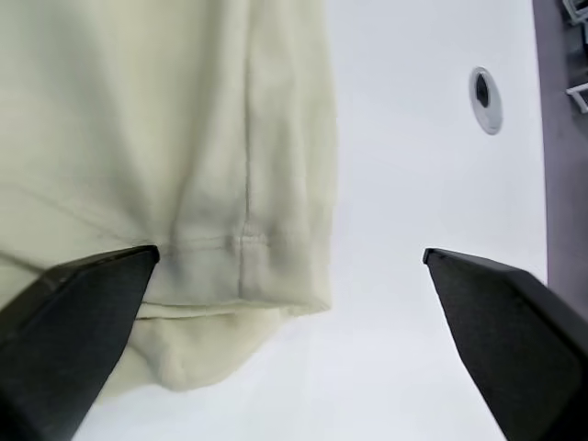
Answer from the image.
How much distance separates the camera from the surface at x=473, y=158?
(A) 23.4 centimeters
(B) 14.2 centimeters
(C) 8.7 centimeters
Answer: A
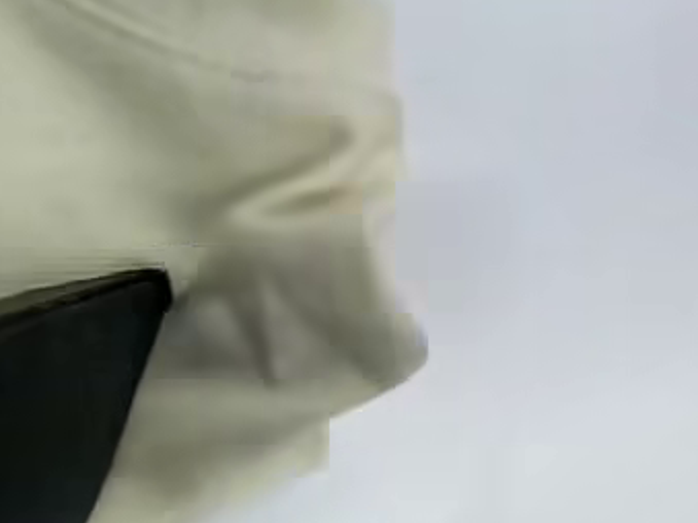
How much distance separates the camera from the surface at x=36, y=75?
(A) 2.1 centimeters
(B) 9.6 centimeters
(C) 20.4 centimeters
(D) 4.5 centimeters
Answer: B
